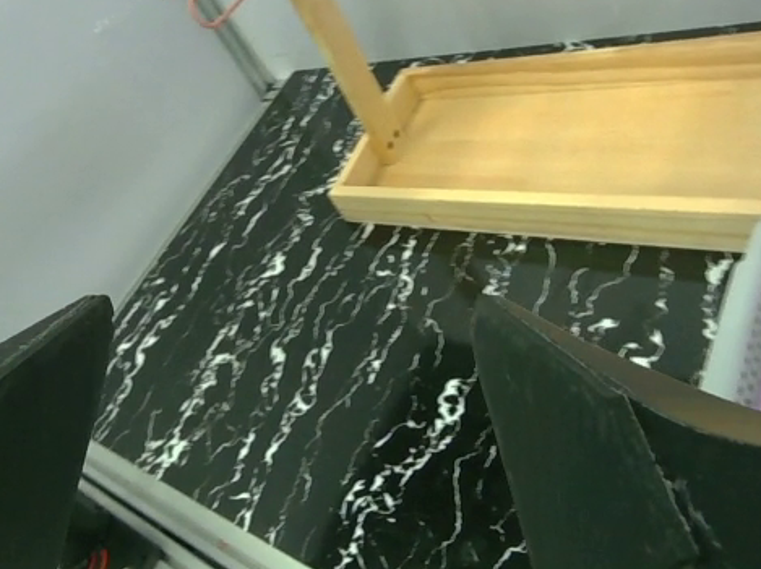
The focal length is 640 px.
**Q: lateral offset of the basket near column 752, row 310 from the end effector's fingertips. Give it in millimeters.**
right 294mm

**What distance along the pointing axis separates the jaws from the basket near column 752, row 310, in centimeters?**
13cm

